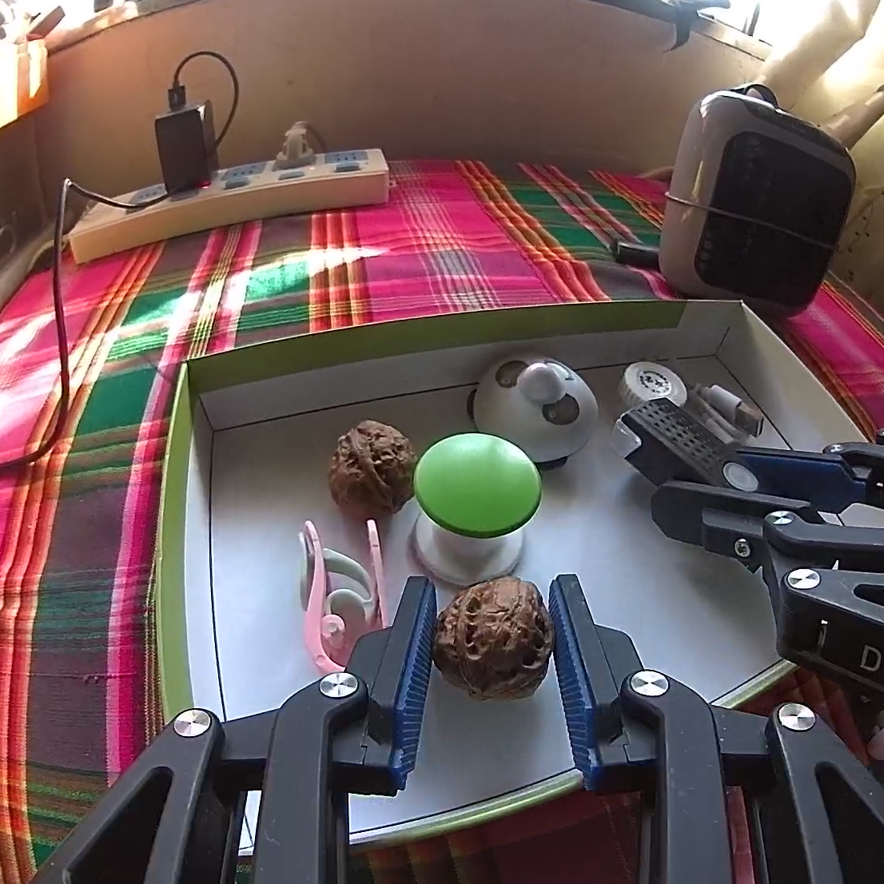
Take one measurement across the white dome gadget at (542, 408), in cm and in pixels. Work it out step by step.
Actual span: about 4.4 cm
Edge pixels: (483, 375), (590, 436)
Span in pixels = sqrt((590 - 483)^2 + (436 - 375)^2) = 123 px
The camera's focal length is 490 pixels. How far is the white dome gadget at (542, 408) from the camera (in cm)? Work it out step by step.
Distance from the camera = focal length * actual span / span in pixels = 490 * 4.4 / 123 = 17.5 cm
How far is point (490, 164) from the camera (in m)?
0.409
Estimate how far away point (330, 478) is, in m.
0.140
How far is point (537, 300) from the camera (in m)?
0.245
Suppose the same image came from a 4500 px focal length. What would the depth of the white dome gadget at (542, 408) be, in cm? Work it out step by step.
Distance from the camera = focal length * actual span / span in pixels = 4500 * 4.4 / 123 = 161.0 cm
